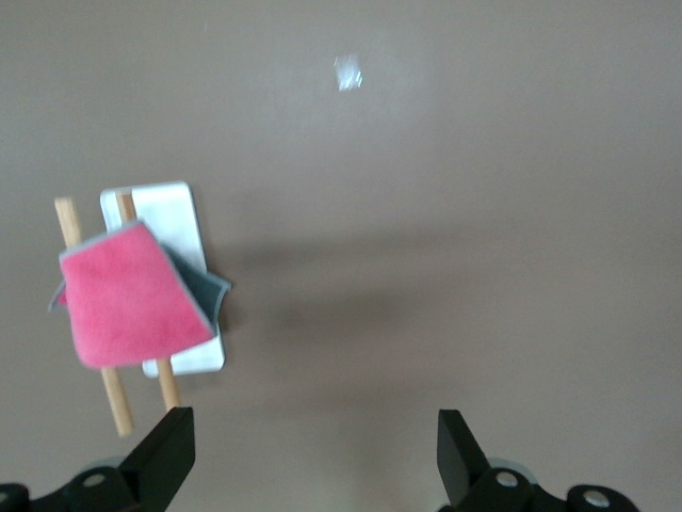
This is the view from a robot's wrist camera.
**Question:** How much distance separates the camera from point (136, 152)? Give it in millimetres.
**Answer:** 475

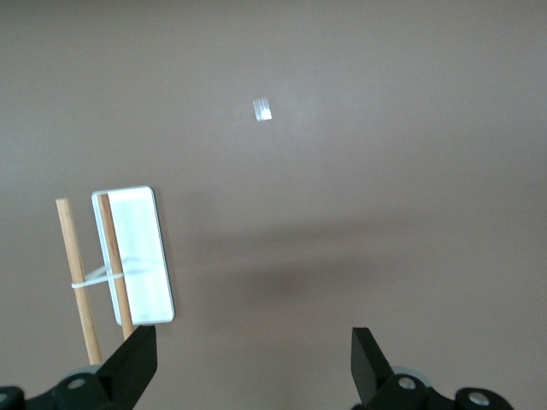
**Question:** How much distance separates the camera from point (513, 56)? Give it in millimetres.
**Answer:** 491

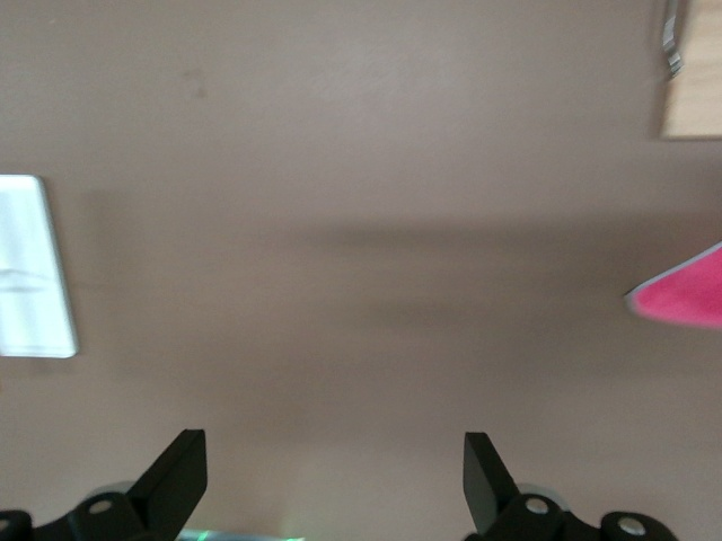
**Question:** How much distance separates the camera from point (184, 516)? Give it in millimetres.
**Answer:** 131

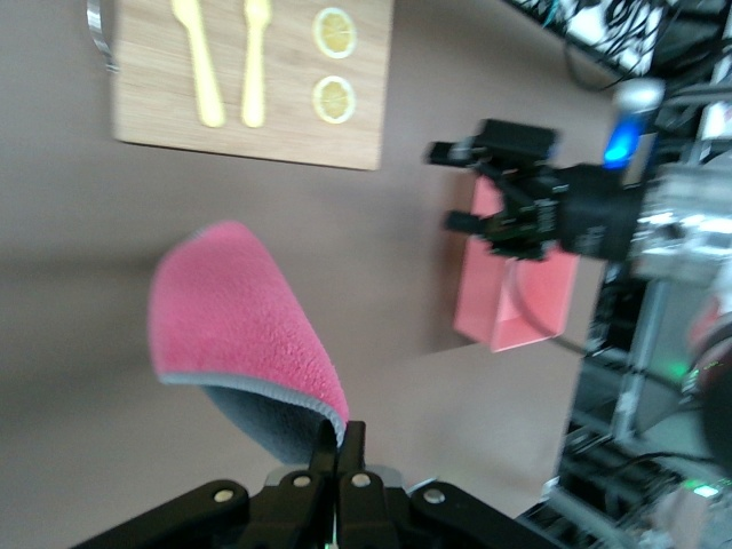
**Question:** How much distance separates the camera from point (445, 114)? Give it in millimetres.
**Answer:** 717

